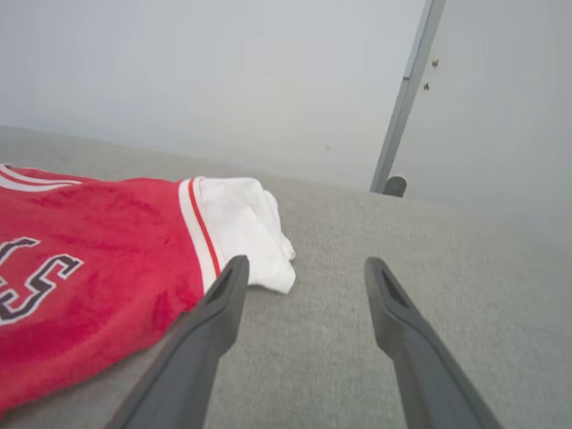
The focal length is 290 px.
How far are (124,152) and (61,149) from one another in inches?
2.93

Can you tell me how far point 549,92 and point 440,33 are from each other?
0.21 m

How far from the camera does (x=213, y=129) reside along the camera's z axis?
22.86 inches

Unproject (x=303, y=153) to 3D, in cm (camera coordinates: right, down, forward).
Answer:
(3.4, -11.9, 57.8)

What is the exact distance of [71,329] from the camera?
152 millimetres

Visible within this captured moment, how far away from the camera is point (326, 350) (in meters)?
0.19

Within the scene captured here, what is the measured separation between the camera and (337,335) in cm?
19.7

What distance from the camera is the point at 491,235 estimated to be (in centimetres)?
31.4

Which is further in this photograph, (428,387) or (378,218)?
(378,218)

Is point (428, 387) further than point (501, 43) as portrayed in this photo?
No

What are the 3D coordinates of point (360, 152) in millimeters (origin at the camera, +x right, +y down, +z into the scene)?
(141, -117, 555)

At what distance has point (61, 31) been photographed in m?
0.51

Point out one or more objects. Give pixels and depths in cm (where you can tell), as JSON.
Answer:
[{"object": "garment", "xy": [71, 238]}, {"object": "grey metal post", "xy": [405, 101], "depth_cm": 49.2}]

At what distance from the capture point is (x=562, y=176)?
0.52 metres

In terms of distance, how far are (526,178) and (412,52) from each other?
0.34 m

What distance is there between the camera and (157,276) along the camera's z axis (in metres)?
0.18

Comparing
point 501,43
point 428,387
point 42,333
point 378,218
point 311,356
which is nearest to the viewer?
point 428,387

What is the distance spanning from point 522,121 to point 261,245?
53.6cm
